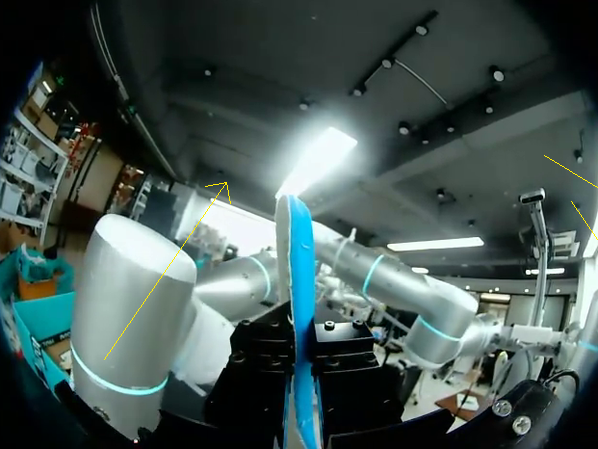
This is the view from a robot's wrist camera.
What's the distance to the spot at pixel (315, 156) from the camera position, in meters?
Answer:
1.80 m
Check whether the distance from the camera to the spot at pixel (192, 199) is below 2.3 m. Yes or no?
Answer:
no
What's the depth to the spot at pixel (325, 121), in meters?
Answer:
2.13 m
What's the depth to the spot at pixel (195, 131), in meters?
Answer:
2.89 m
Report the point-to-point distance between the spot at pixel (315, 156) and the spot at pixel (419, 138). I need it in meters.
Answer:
1.17 m
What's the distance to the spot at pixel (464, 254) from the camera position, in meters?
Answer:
3.46 m
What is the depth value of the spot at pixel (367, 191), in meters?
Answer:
2.78 m
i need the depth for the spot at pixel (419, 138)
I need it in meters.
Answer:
1.75 m
